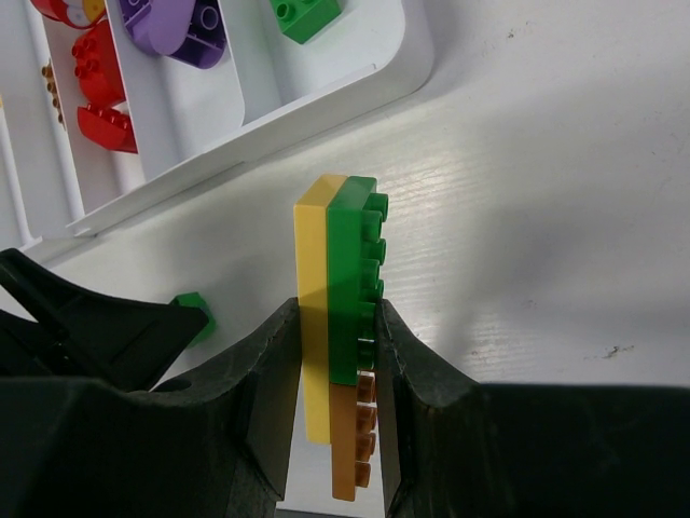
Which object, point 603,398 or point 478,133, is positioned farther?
point 478,133

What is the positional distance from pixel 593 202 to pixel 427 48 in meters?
0.11

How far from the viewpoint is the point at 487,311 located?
0.22 m

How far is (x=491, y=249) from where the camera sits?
218 mm

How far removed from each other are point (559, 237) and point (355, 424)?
0.13 m

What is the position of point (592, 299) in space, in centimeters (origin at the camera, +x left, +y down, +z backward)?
(-11.2, 2.0, -19.8)

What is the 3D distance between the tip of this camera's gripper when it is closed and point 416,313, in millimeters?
101

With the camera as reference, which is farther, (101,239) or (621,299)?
(101,239)

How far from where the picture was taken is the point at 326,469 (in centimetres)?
28.2

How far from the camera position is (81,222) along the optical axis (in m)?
0.33

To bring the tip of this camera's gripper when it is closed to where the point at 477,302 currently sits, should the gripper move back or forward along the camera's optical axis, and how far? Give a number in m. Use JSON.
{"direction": "forward", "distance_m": 0.075}

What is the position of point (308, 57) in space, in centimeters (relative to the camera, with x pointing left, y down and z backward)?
(2.7, -12.1, -25.7)

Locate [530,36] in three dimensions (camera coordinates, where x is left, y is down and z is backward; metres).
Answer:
(-0.084, -0.105, -0.200)

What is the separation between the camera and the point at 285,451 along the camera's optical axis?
10.8 cm

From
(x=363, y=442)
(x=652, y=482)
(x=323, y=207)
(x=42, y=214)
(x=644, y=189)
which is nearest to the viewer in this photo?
(x=652, y=482)

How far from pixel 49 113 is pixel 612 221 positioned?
0.47m

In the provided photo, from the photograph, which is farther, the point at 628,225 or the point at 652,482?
the point at 628,225

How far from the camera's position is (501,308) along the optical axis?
0.716 ft

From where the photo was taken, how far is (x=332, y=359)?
0.14m

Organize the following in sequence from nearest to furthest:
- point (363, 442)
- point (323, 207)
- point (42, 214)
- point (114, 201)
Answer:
point (323, 207), point (363, 442), point (114, 201), point (42, 214)

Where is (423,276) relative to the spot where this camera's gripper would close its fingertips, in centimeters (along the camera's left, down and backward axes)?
(-4.4, -0.7, -8.8)

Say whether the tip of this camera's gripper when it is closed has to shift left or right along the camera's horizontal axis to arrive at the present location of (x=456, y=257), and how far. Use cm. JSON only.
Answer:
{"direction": "right", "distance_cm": 6.0}

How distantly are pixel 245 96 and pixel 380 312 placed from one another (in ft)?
0.55

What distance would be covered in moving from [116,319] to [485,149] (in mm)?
222

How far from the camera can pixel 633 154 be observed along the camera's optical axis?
0.18m

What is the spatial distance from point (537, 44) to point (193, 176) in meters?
0.22

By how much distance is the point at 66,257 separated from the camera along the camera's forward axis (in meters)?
0.41
